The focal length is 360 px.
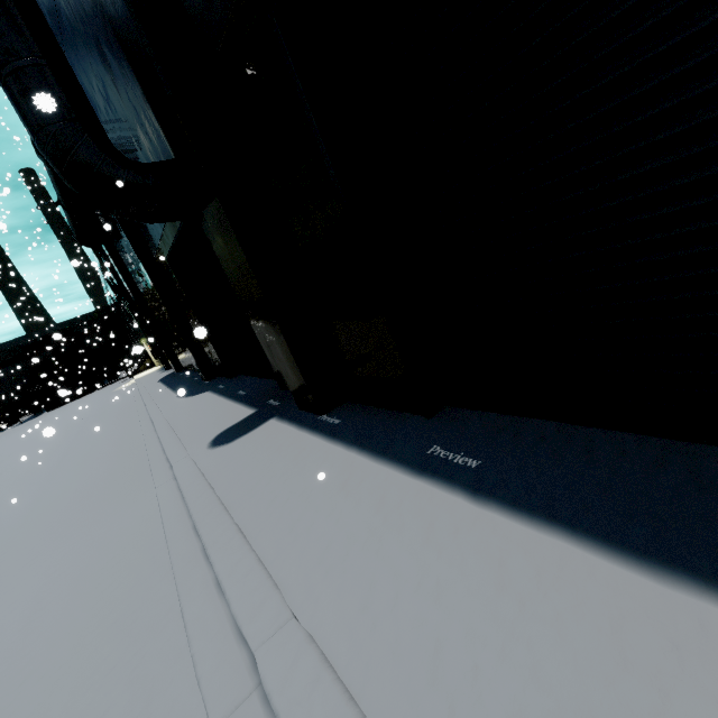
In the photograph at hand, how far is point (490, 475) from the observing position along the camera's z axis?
10.2ft

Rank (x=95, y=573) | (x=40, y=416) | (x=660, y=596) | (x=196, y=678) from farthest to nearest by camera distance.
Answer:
(x=40, y=416) > (x=95, y=573) > (x=196, y=678) > (x=660, y=596)

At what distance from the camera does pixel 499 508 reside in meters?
2.74

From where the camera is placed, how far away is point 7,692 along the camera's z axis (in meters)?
3.35

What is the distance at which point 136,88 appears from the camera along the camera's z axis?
6.86 metres

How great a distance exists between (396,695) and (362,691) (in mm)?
197

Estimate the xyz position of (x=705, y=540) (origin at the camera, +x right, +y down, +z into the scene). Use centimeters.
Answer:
(191, 100, 198)

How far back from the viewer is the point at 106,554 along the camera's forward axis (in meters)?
5.05

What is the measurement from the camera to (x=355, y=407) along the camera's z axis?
5.71 meters

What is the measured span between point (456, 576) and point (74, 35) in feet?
42.1

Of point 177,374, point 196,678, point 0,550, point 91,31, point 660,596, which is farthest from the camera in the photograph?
point 177,374

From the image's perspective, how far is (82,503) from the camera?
24.6ft

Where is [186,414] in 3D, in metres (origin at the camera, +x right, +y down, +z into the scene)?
(-4.89, 1.58, 10.19)

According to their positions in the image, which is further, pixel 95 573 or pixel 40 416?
pixel 40 416

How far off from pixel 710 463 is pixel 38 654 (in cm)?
622

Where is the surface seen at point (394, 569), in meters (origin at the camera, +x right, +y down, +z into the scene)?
(0.26, 1.52, 2.60)

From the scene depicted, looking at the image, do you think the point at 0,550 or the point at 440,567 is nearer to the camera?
the point at 440,567

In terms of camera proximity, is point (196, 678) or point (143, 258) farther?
point (143, 258)

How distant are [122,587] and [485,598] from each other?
13.8 ft

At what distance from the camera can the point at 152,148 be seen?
7.80m

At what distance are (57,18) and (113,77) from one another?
3288 mm

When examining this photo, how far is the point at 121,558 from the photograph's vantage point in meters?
4.81

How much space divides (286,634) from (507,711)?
143 cm
